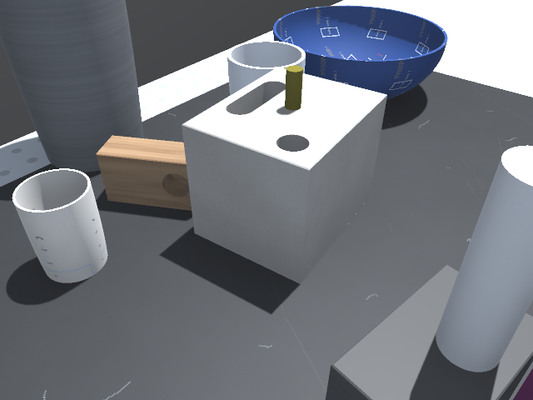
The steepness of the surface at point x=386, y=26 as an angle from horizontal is 75°.
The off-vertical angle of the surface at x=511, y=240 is 0°.
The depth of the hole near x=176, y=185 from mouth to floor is 1.4 cm.
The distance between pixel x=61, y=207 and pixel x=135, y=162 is 6.5 cm.
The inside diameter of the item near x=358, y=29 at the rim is 13.9 cm.
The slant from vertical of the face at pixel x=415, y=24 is 6°.
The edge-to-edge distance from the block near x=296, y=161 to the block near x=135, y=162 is 0.8 cm.
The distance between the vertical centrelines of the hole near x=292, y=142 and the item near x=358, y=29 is 22.5 cm.
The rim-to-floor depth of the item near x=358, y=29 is 4.7 cm.
